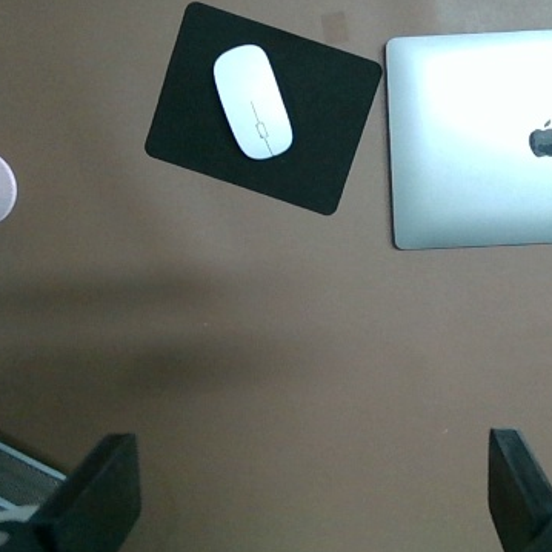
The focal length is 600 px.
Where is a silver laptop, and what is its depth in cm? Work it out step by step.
Position in the image: (538, 136)
Endpoints: (539, 32), (549, 242)
Apparent span = √((549 - 539)² + (242 - 32)²) = 210 px
Actual span ≈ 20.8 cm
Distance = focal length × actual span / apparent span = 600 × 20.8 / 210 = 59.4 cm
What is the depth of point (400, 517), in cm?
64.7
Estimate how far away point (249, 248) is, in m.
0.62
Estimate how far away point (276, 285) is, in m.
0.62
